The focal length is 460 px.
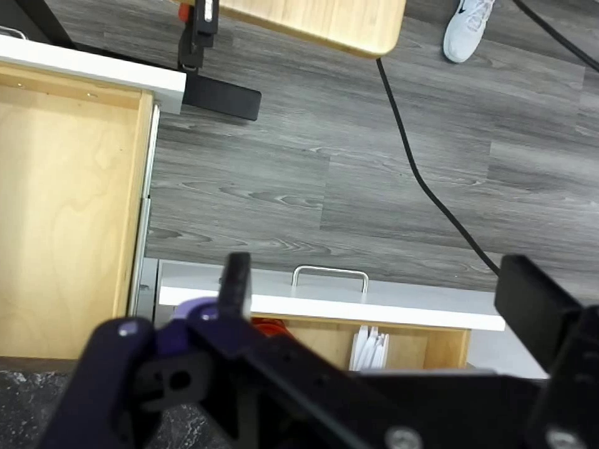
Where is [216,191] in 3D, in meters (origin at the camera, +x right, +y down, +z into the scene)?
(-0.240, -0.097, 1.321)

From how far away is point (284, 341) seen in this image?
0.316ft

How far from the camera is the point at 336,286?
25.18 inches

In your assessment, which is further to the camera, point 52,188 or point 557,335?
point 52,188

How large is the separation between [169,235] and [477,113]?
1.091 metres

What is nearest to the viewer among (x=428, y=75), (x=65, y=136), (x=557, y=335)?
(x=557, y=335)

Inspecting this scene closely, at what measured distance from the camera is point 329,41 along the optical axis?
48.3 centimetres

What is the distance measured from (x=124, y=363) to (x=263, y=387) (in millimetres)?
30

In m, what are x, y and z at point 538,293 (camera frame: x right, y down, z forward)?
(0.070, 0.020, 0.136)

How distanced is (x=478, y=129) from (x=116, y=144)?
52.51 inches

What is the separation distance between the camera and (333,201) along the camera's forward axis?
143.1 centimetres

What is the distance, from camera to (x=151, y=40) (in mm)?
1231

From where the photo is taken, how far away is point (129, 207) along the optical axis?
1.612 ft

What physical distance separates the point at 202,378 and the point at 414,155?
1471 mm

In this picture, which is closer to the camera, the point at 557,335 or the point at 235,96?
the point at 557,335

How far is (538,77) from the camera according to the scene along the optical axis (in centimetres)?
162.8

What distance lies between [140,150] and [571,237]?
1.720m

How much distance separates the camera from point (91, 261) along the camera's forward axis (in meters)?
0.557

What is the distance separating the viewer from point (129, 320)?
0.107m

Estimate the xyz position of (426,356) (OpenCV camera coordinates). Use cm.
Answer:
(19.1, 19.9, 69.5)

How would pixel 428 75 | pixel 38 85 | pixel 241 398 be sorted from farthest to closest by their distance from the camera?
pixel 428 75
pixel 38 85
pixel 241 398

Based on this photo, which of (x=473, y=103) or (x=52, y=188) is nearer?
(x=52, y=188)

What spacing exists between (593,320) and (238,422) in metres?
0.090
